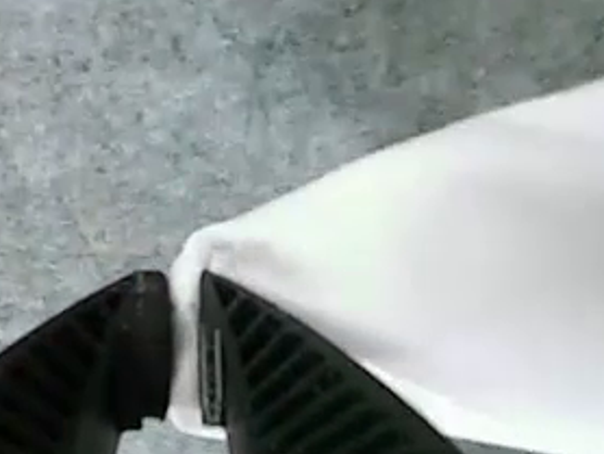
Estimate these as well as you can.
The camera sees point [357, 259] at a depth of 16 centimetres.
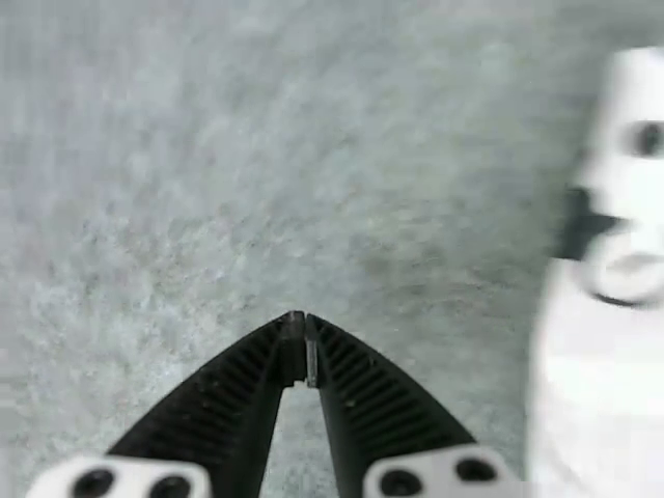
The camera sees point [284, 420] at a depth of 16 centimetres.
